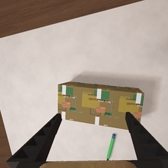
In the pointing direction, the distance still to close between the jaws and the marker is 12.2 centimetres.
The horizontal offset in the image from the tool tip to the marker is 5.0 centimetres right.
